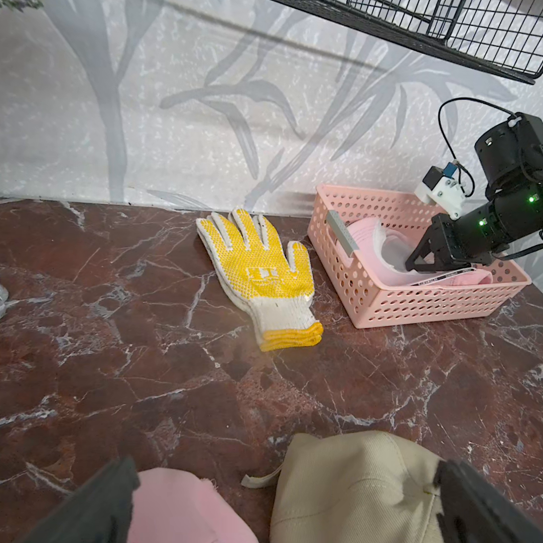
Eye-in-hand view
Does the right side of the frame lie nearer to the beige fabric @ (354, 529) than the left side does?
yes
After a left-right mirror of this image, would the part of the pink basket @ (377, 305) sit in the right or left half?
left
